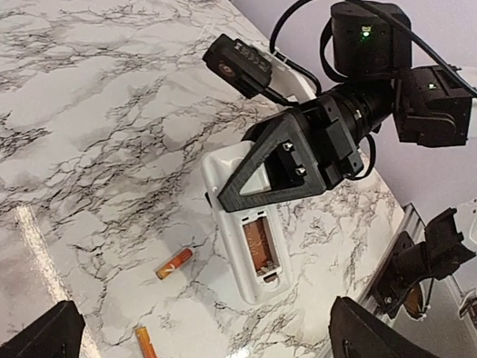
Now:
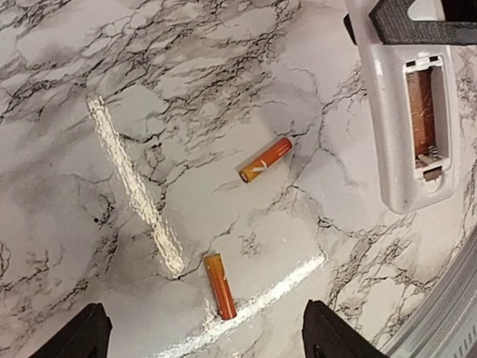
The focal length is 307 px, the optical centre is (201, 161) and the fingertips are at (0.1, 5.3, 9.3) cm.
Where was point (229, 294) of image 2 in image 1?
[154, 354]
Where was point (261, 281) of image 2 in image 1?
[176, 346]
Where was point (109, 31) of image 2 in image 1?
[65, 168]
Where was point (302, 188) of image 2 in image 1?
[201, 282]
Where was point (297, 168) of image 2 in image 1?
[197, 269]
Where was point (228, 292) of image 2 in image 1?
[153, 352]
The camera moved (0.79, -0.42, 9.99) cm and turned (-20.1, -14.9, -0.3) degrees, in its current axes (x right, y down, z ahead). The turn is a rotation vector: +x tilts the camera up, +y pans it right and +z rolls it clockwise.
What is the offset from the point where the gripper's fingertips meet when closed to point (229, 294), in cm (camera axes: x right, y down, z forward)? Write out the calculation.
Same point in image 1: (154, 354)
Lens distortion: too large to triangulate
Depth by eye ~ 17.9 cm
Right of the camera ~ 1.7 cm
Down from the camera ~ 8.3 cm
Offset = (right, down, depth) - fingertips = (1.7, 8.3, 17.9) - (0.1, 5.3, 9.3) = (1.6, 3.0, 8.6) cm
Would the fingertips close on that exact spot? no
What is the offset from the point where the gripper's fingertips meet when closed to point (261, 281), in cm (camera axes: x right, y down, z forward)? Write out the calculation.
Same point in image 1: (176, 346)
Lens distortion: too large to triangulate
Depth by eye ~ 19.2 cm
Right of the camera ~ 4.0 cm
Down from the camera ~ 8.0 cm
Offset = (right, down, depth) - fingertips = (4.0, 8.0, 19.2) - (0.1, 5.3, 9.3) = (3.9, 2.7, 9.9) cm
Would the fingertips close on that exact spot? no
